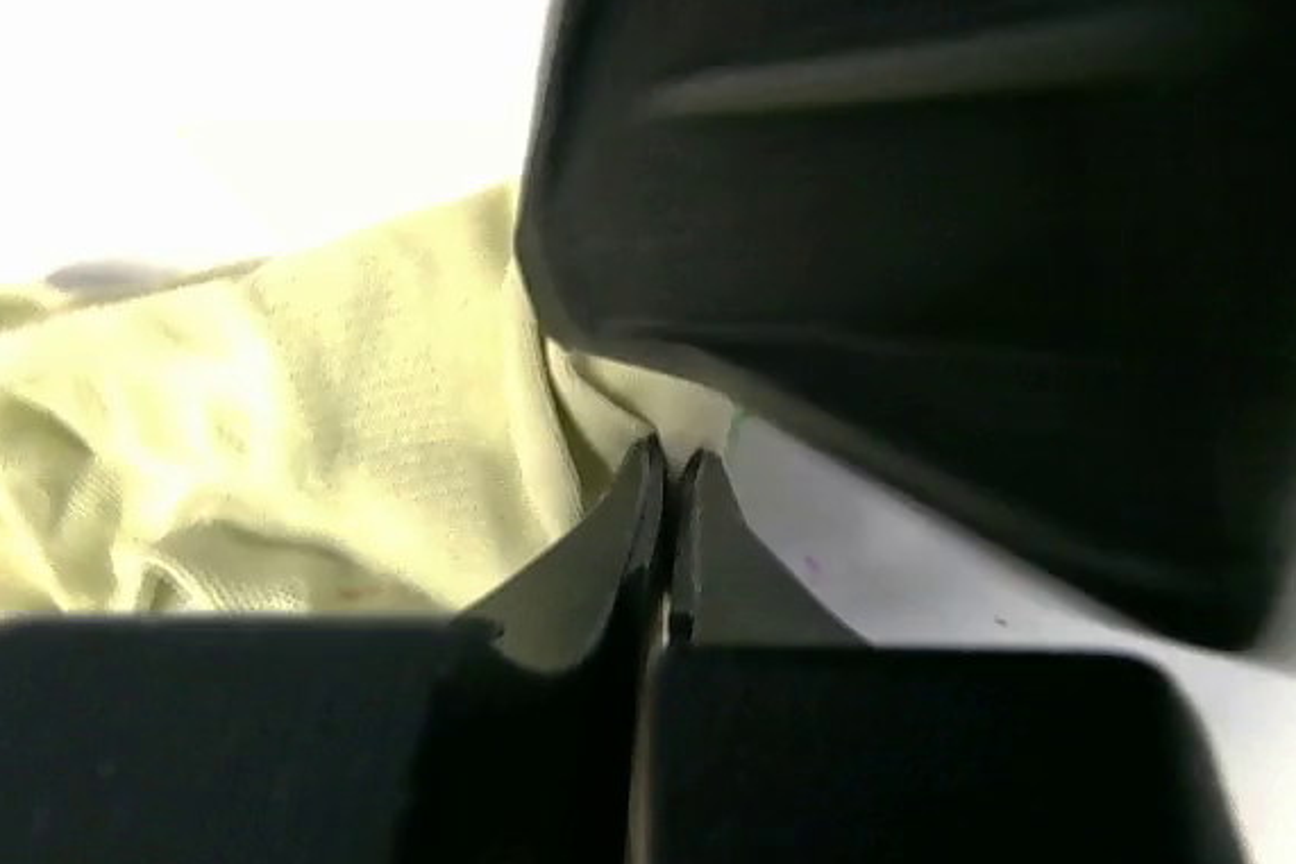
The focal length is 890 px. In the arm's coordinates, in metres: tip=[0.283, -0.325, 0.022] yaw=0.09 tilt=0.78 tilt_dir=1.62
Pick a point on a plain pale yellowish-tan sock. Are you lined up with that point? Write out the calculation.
Plain pale yellowish-tan sock: at (346, 425)
Where the gripper would land if it went straight down: (683, 467)
Offset right in the picture ≈ -0.057 m
Offset up in the picture ≈ 0.006 m
Picture right, in the arm's axes = (cos(yaw), sin(yaw)) = (cos(0.09), sin(0.09)) = (0.996, 0.090)
Picture up, in the arm's axes = (-sin(yaw), cos(yaw)) = (-0.090, 0.996)
Move = offset right × picture right + offset up × picture up = -0.057 × (0.996, 0.090) + 0.006 × (-0.090, 0.996) = (-0.057, 0.001) m
New position = tip + move = (0.283, -0.325) + (-0.057, 0.001) = (0.226, -0.324) m
Distance to move = √((-0.057)² + 0.001²) = 0.057 m
Lined up (within 0.02 m)? 0.057 ≥ 0.02, so no
